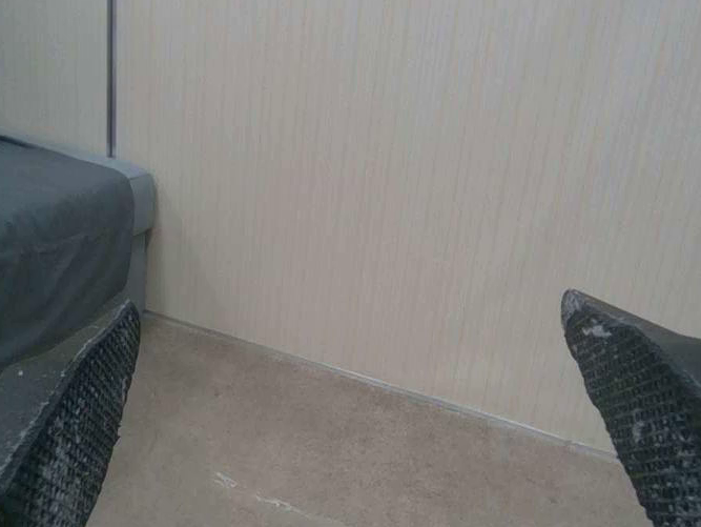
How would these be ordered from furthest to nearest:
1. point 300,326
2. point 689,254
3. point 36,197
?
point 300,326 → point 689,254 → point 36,197

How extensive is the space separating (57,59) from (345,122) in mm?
722

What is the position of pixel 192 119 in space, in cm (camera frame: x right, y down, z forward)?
(-36.4, -24.7, 116.8)

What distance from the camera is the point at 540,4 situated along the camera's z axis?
38.98 inches

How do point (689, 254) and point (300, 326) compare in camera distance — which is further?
point (300, 326)

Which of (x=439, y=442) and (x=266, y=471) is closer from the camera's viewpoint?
(x=266, y=471)

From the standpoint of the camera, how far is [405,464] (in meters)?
0.967

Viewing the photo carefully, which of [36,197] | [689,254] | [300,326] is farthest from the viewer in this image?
[300,326]

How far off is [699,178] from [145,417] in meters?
1.077

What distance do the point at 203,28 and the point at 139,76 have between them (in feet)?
0.609

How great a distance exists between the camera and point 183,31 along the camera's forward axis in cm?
113.1

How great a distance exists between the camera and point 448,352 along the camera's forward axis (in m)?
1.153

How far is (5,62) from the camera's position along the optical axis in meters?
1.235

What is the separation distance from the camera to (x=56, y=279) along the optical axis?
88.2 cm

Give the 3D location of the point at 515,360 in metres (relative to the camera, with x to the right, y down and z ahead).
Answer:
(0.352, 0.158, 1.125)

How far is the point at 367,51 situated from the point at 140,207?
568 millimetres

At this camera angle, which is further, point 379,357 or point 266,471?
point 379,357

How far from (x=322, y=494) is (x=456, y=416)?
0.403 metres

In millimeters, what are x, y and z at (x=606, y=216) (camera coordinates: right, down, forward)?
(492, -66, 1035)

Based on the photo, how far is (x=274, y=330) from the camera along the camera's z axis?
1229 millimetres

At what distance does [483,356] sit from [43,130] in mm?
1148

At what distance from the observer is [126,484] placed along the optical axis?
0.782 meters

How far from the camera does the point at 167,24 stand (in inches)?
44.74
